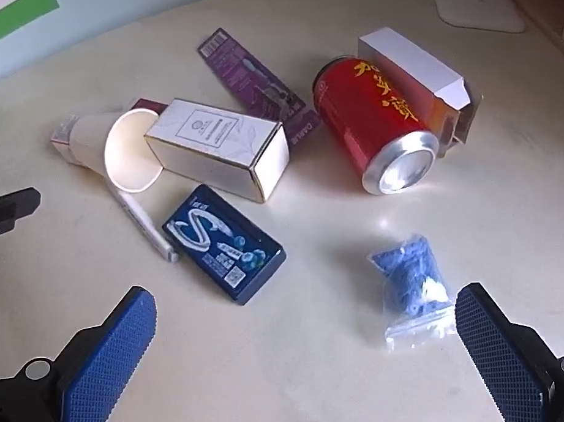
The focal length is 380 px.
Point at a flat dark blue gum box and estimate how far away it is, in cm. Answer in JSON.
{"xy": [224, 244], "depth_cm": 25.9}
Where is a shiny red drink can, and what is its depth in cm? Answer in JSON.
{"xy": [377, 128], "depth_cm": 25.0}
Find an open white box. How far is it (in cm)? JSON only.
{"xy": [414, 67], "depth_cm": 28.3}
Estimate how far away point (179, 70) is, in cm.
42.0
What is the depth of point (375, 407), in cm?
20.5
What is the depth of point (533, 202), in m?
0.268
